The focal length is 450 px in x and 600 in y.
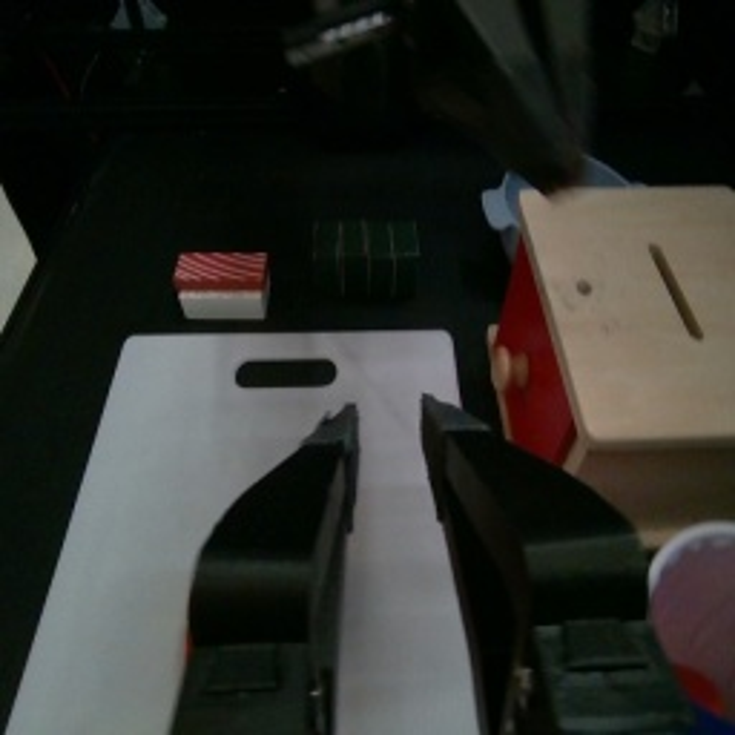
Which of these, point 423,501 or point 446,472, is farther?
point 423,501

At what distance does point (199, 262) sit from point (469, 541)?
0.343 m

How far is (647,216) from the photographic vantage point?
11.73 inches

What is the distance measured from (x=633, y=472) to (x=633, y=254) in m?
0.108

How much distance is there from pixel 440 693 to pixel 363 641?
0.159 feet

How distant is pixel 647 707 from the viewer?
2.46 inches

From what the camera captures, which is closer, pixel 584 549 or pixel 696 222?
pixel 584 549

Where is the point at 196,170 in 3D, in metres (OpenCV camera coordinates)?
(-0.197, -0.173, 0.523)

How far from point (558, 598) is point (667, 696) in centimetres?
1.6

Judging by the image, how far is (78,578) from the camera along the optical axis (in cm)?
28.5

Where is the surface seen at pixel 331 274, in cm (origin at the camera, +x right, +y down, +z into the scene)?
(-3.0, -6.3, 40.2)

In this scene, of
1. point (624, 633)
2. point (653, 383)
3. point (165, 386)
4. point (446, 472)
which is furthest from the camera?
point (165, 386)

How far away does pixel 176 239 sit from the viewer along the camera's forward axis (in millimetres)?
458

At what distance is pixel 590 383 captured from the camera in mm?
229

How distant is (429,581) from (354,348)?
157 mm

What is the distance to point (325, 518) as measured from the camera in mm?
84

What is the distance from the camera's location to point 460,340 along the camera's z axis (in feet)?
1.264

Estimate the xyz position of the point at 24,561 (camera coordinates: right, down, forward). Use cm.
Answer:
(-22.2, 9.4, 29.1)

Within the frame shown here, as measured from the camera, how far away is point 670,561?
0.195 meters

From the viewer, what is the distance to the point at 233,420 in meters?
0.344

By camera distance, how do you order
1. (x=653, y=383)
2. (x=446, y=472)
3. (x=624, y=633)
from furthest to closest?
(x=653, y=383) > (x=446, y=472) > (x=624, y=633)

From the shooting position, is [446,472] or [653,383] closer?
[446,472]

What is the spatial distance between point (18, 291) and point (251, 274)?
22.7 centimetres
